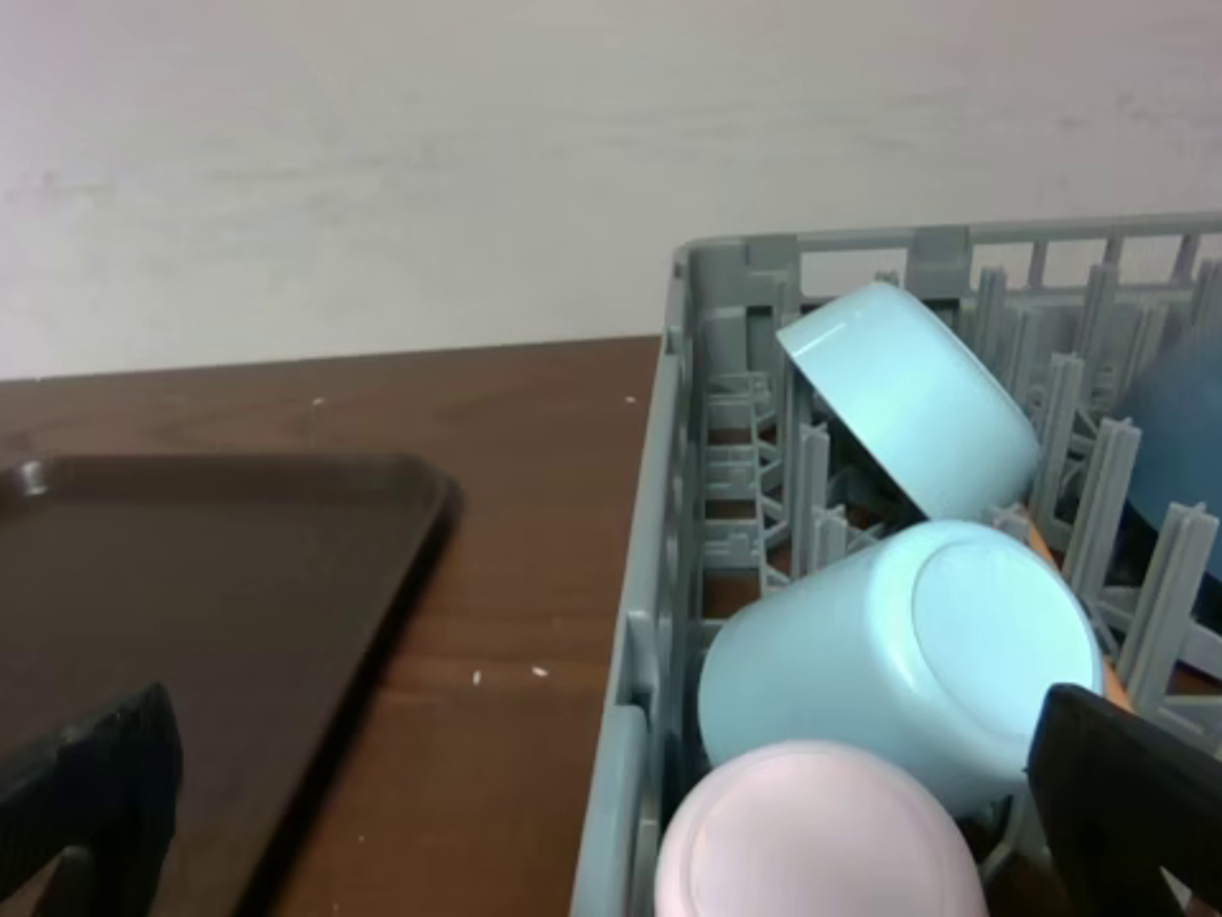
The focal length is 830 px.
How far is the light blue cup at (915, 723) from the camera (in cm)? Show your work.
Physical size ~ 5.7 cm
Edge pixels: (839, 564), (958, 813)
Apparent size = sqrt((958 - 839)**2 + (813 - 564)**2) = 276 px
Depth = focal length * physical size / apparent size = 830 * 5.7 / 276 = 17.1 cm
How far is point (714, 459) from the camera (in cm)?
43.9
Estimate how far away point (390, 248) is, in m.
0.591
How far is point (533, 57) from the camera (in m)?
0.526
